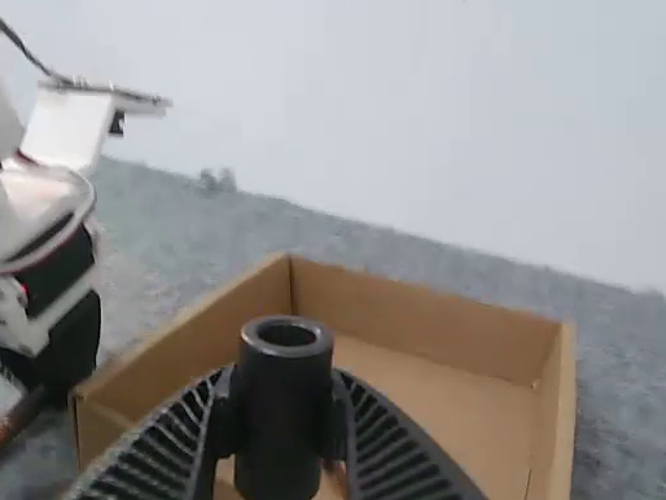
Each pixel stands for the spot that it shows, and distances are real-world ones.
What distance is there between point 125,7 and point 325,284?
1.253 feet

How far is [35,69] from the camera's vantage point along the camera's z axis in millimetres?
618

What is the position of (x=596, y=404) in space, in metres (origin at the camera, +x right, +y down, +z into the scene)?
(0.126, 0.074, 0.283)

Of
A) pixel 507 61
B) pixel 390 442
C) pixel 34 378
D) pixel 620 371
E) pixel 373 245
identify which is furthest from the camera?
pixel 373 245

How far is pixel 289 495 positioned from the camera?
0.116m

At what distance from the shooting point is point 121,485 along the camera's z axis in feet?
0.269

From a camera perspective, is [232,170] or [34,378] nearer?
[34,378]

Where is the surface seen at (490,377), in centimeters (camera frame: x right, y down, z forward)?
(7.8, 6.3, 29.0)

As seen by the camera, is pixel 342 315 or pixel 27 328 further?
pixel 342 315

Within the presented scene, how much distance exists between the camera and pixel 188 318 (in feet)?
0.793

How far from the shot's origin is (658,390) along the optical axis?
0.979ft

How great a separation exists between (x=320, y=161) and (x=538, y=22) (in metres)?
0.192

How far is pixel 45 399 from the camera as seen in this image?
231 mm

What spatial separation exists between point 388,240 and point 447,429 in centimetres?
22.1

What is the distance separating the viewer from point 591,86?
38.6cm

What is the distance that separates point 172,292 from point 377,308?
0.422 ft

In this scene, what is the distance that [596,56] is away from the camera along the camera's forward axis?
1.243 feet
